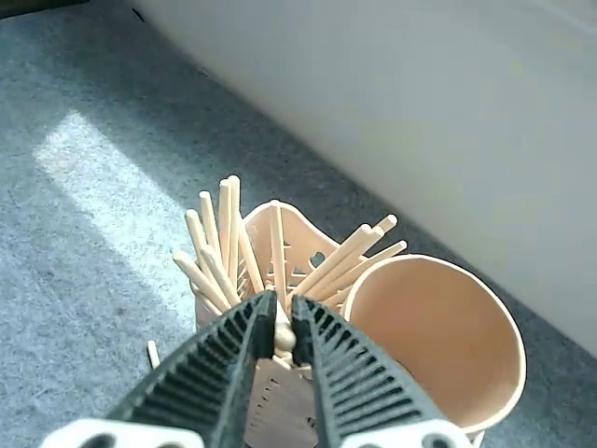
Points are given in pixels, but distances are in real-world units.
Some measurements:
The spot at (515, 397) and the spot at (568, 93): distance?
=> about 0.247m
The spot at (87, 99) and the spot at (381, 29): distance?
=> about 0.330m
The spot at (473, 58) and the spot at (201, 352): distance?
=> about 0.332m
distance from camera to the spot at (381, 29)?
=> about 0.380m
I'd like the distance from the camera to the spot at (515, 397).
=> about 0.152m
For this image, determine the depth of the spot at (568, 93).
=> about 0.305m
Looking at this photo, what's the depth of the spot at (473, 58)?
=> about 0.341m
